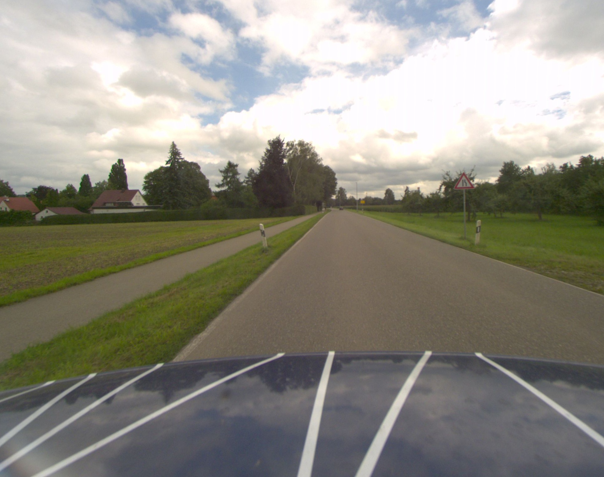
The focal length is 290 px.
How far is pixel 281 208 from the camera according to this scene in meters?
71.1

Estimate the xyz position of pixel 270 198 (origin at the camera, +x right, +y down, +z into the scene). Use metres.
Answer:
(-7.28, -9.67, 69.55)

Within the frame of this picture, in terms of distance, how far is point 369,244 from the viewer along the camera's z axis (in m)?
11.8

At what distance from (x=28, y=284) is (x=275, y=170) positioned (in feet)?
201

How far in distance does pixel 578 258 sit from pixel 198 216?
76851 millimetres

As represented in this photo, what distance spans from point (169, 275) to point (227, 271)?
2405 millimetres

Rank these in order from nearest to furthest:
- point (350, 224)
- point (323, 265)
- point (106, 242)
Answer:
point (323, 265) → point (350, 224) → point (106, 242)

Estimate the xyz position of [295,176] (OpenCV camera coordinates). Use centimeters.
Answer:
(-128, -1640, 7427)

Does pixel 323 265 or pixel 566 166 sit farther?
pixel 566 166

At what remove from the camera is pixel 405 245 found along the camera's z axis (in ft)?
38.2

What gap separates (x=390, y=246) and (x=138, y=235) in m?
29.7

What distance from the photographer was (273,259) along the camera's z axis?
8.98 meters

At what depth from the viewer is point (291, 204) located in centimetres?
7278

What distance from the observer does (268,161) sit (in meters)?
72.9

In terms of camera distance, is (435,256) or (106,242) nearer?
(435,256)

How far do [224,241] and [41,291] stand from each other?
1046 cm

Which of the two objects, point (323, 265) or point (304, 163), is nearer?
point (323, 265)

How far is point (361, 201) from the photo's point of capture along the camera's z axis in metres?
64.4

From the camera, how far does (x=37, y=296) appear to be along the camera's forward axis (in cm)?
825

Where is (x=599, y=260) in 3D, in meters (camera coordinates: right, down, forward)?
(9.29, 0.70, 8.07)

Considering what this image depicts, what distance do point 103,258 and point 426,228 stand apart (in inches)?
815

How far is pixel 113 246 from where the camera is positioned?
76.2 feet

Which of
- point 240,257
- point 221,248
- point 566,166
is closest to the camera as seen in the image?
point 240,257
